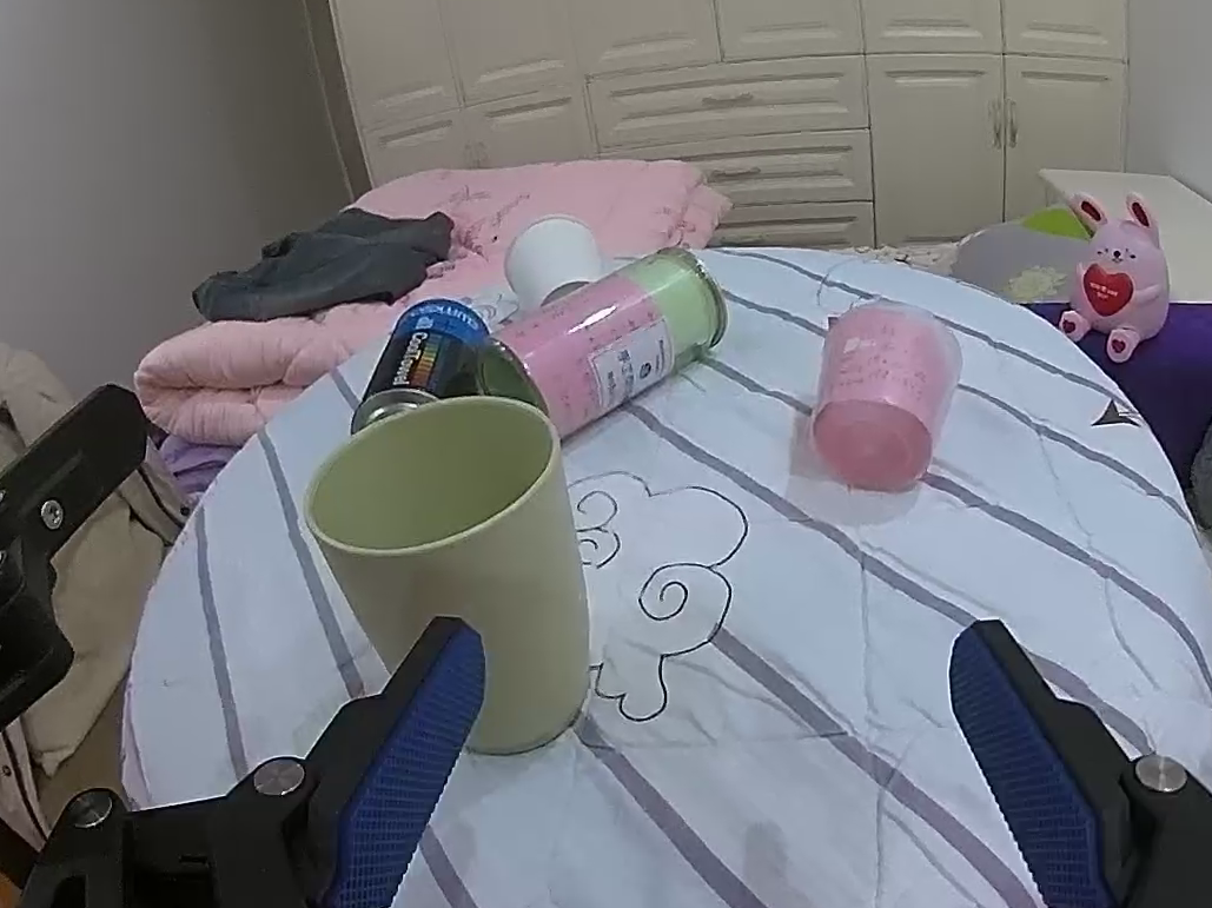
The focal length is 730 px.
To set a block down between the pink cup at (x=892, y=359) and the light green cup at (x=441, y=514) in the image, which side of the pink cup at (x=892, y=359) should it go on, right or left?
left
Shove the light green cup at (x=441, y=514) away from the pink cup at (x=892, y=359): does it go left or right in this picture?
left
